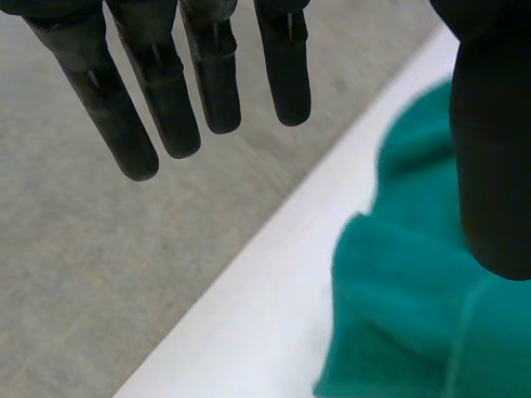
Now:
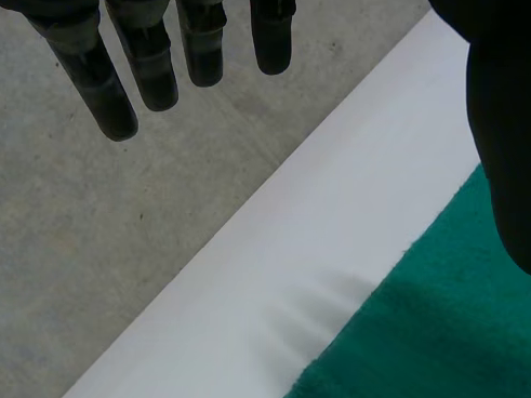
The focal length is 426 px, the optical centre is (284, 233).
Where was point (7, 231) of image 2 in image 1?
[45, 266]
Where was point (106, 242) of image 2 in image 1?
[133, 272]
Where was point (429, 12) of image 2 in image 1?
[426, 47]
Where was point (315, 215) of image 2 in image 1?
[326, 250]
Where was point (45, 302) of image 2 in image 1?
[80, 328]
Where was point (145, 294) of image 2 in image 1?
[169, 319]
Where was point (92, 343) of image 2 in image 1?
[122, 365]
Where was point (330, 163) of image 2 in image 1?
[338, 199]
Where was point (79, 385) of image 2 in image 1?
out of view
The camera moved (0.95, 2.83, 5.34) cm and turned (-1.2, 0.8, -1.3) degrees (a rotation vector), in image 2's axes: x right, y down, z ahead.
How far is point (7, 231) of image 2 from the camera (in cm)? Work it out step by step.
Same point in image 1: (45, 266)
Lens distortion: small
With the camera's turn undone = (45, 266) rotated by (1.2, -0.8, 1.3) degrees = (37, 252)
Disparity in x = 37 - 7 = 30 px
Pixels from centre = 37 - 284 = -247 px
Depth = (focal length * move right - pixels from centre * move ahead) / disparity = (426 * 0.95 - (-247) * 5.34) / 30 = (404.7 - (-1318.98)) / 30 = 1723.68 / 30 = 57.5 cm
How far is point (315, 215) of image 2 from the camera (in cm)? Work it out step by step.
Same point in image 1: (326, 250)
Lens distortion: small
With the camera's turn undone = (326, 250) rotated by (1.2, -0.8, 1.3) degrees = (320, 242)
Disparity in y = 242 - 215 = 27 px
Pixels from centre = 242 - 233 = 9 px
Depth = (focal length * move down - pixels from centre * move ahead) / disparity = (426 * 2.83 - 9 * 5.34) / 27 = (1205.58 - 48.06) / 27 = 1157.52 / 27 = 42.9 cm
